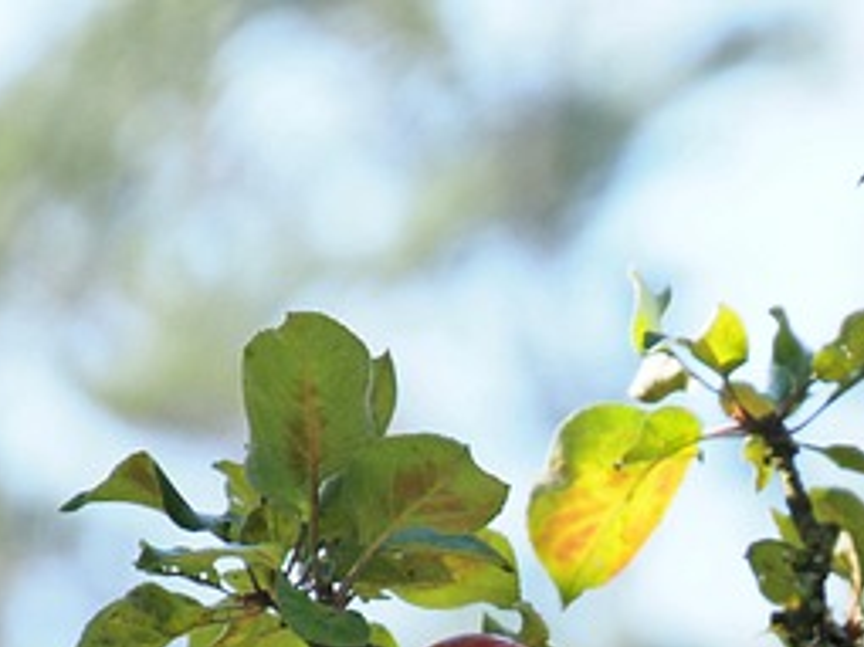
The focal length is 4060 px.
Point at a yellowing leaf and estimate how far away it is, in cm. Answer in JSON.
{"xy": [608, 489], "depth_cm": 120.1}
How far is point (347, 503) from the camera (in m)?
1.029
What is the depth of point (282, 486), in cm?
102.4
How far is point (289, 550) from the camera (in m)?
1.035
